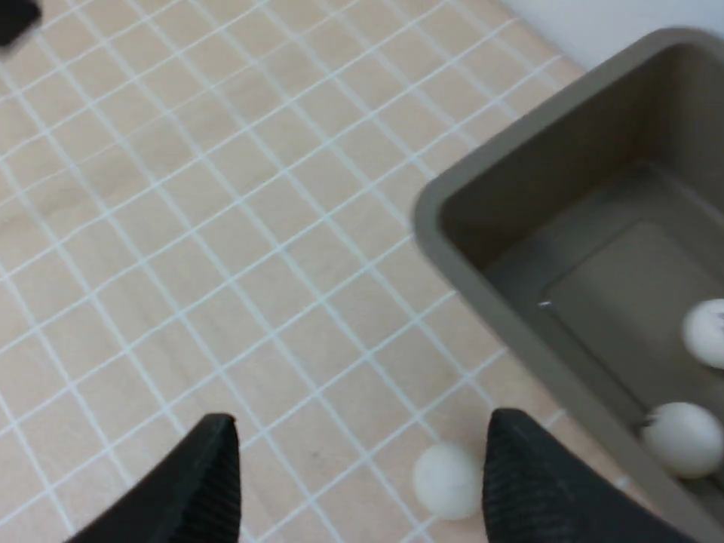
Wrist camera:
Kindly provide the distance between the point at (x=140, y=463) and the point at (x=248, y=137). [inches]
Answer:
9.4 in
Quick one: depth of the point at (x=467, y=271)? [inches]
Answer:
13.6 in
In terms of distance to the camera, which is greater: the point at (x=248, y=137) or the point at (x=140, y=463)?
Answer:
The point at (x=248, y=137)
please estimate depth for the point at (x=498, y=136)
[inches]
Answer:
15.1 in
Which is nearer to us in this shot, the point at (x=523, y=181) or the point at (x=362, y=105)?
Answer:
The point at (x=523, y=181)
From the camera, how far is the point at (x=699, y=289)? [inches]
Answer:
17.1 in
